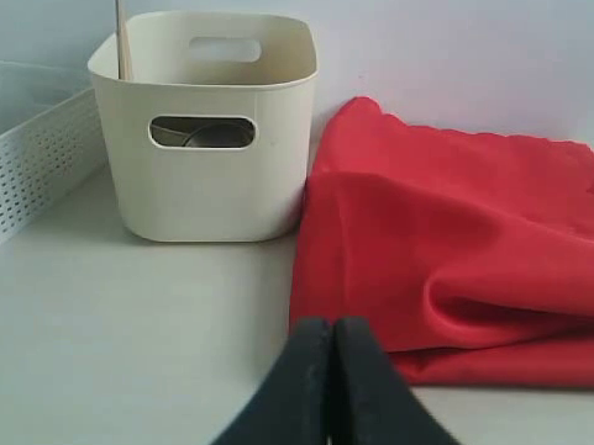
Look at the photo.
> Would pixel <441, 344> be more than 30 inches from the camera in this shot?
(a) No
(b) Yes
(a)
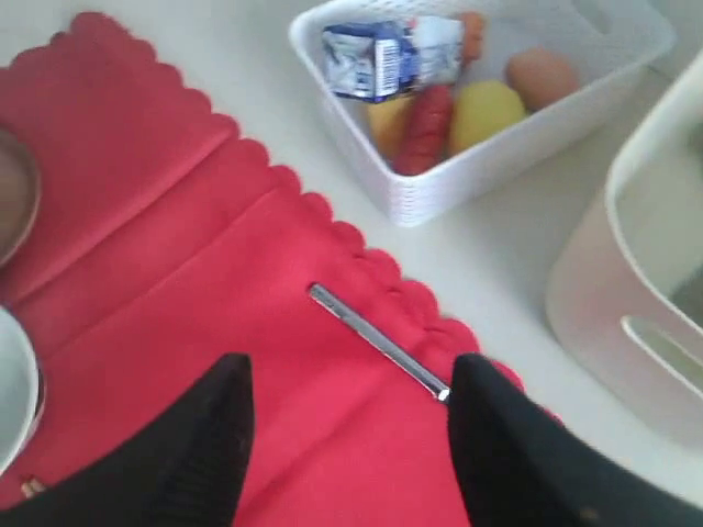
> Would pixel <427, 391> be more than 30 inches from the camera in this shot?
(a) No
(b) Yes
(a)
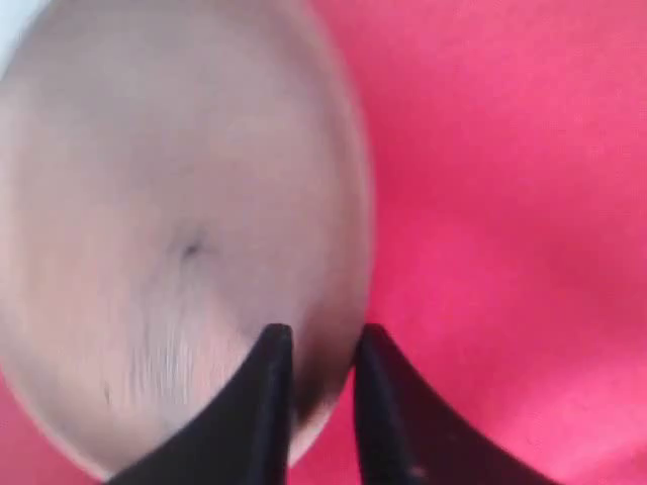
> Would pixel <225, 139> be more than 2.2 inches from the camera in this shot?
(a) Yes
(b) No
(a)
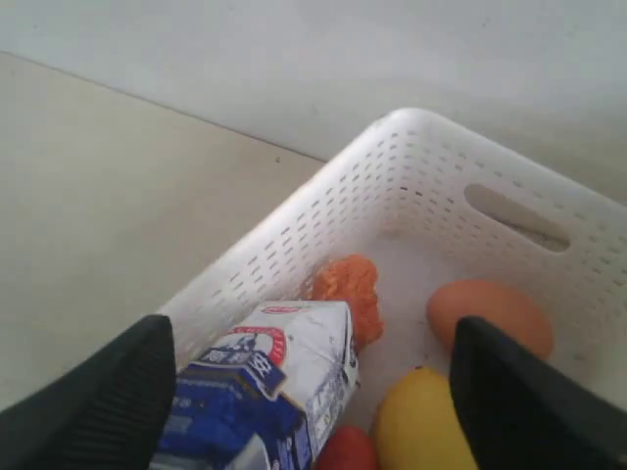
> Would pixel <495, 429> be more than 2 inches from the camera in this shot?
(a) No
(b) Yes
(b)
